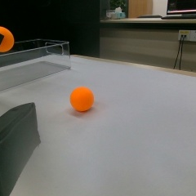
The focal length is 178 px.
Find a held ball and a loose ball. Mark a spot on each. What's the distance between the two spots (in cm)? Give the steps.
Held ball: pixel (2, 38), depth ~ 26.7 cm
Loose ball: pixel (82, 99), depth ~ 27.6 cm
Difference in the image plane ~ 15.0 cm
Depth difference = 27.6 - 26.7 = 0.9 cm
Distance = sqrt(difference in the image plane**2 + depth difference**2) = sqrt(15.0**2 + 0.9**2) = 15.0 cm
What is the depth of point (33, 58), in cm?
41.5
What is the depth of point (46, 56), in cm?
44.2
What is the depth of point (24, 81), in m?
0.420
